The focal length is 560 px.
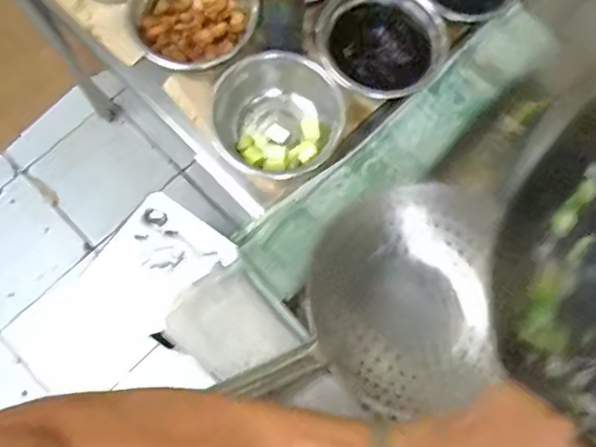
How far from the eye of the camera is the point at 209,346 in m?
0.577

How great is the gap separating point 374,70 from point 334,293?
288mm

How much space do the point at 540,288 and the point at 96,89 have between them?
1255mm

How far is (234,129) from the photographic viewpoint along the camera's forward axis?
68.7 centimetres

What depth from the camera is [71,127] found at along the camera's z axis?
145.4 cm

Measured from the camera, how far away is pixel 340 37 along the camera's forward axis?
2.228ft

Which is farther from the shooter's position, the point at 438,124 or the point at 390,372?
the point at 438,124

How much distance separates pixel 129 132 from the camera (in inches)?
59.91

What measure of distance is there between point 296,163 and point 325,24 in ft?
0.581

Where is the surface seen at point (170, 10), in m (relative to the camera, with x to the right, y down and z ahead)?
(-0.158, -0.266, 0.701)

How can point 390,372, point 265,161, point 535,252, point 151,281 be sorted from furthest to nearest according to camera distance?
point 151,281, point 265,161, point 390,372, point 535,252

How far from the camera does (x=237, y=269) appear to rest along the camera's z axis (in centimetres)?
58.5

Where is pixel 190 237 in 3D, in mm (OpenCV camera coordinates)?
(-214, 29, 1125)

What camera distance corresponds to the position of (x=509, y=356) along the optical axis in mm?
457

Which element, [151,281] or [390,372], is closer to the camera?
[390,372]

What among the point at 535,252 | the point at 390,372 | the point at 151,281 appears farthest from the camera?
the point at 151,281

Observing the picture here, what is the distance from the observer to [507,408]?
35.8 cm

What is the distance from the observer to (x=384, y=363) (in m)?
0.573

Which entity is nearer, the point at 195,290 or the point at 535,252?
the point at 535,252

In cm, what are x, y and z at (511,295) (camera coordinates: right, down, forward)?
(18.0, 6.1, 46.8)

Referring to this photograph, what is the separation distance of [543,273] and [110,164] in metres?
1.313

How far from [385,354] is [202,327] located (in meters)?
0.192

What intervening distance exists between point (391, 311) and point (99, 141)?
114.0 centimetres
